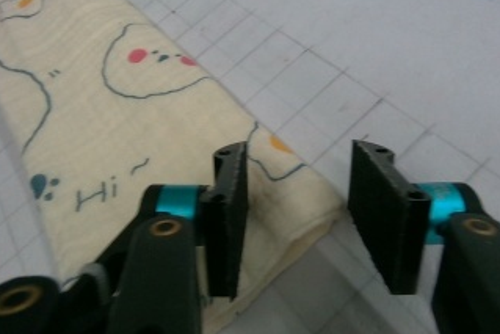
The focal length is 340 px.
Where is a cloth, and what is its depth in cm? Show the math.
Position in the image: (123, 116)
Edge pixels: (38, 200), (177, 49)
Apparent size = sqrt((177 - 38)^2 + (200 - 49)^2) = 205 px
Actual size ≈ 7.4 cm
Depth = focal length * actual size / apparent size = 340 * 7.4 / 205 = 12.3 cm
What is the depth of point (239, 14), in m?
0.163
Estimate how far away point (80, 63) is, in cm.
15.1
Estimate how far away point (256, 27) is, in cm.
15.6
